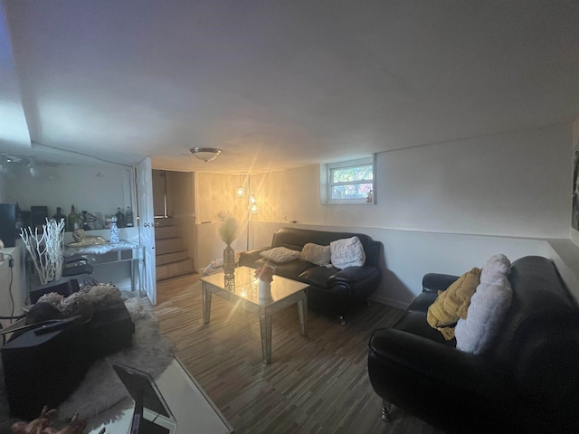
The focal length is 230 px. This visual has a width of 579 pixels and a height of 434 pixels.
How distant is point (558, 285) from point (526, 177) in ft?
5.27

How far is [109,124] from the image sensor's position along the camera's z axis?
189 cm

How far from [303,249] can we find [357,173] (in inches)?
59.2

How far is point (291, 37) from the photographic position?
3.00 feet

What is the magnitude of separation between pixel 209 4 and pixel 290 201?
386cm

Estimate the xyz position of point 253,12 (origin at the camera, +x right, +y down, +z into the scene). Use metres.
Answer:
(-0.12, -0.70, 0.78)

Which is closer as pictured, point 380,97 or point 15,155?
point 380,97

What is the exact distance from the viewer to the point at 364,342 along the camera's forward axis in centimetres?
234

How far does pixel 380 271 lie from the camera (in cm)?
315

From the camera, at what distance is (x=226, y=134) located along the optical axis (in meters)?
2.19

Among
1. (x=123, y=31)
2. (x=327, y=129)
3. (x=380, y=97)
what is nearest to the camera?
(x=123, y=31)

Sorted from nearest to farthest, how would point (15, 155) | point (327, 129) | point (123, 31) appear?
point (123, 31), point (327, 129), point (15, 155)

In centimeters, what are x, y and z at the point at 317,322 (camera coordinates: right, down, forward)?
(33, 124, 272)

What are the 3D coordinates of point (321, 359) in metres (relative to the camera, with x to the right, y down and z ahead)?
(0.29, 1.29, 2.08)

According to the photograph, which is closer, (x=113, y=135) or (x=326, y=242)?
(x=113, y=135)

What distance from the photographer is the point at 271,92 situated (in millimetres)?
1379

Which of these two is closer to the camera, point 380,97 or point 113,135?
point 380,97

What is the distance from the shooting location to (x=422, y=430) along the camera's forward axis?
1422 mm

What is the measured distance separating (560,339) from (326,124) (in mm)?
1838

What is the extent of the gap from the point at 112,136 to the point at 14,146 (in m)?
1.14

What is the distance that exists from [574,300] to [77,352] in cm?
254

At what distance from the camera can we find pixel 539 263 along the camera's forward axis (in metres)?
1.66

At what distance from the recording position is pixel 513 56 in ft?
3.49
